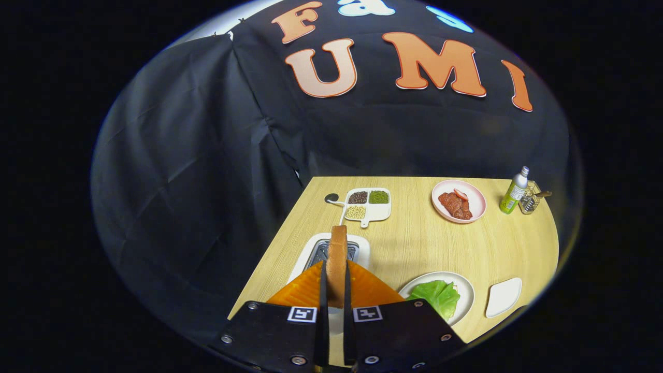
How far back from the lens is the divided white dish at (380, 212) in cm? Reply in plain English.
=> Close to 50.8 cm.
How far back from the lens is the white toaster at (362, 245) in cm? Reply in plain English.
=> Close to 26.3 cm.
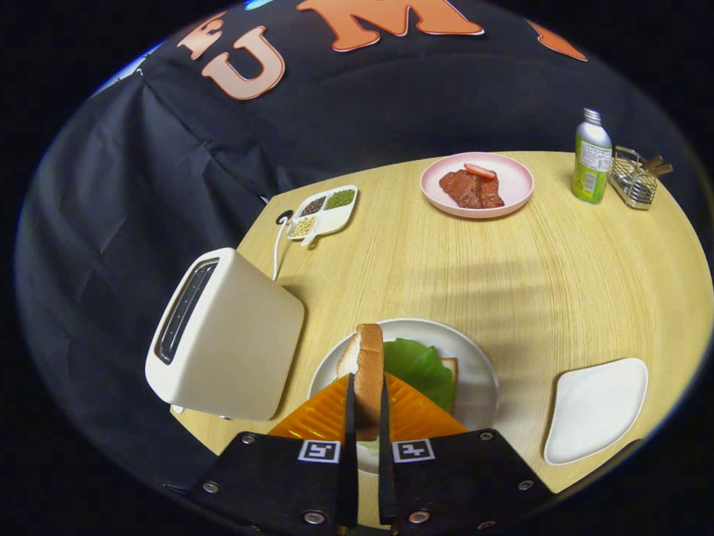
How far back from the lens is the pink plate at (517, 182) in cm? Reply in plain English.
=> Close to 34.8 cm.
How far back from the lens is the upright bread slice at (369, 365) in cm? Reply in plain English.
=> Close to 12.7 cm.
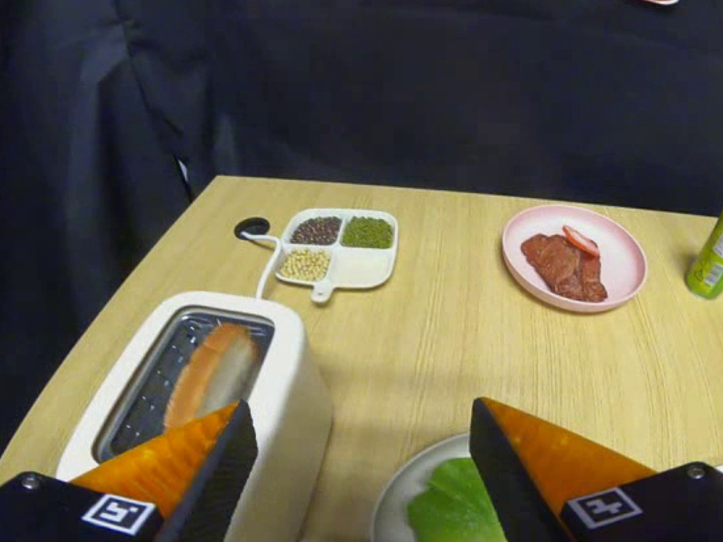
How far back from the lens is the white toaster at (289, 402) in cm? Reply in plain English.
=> Close to 24.2 cm.
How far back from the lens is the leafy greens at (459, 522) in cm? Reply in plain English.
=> Close to 27.4 cm.
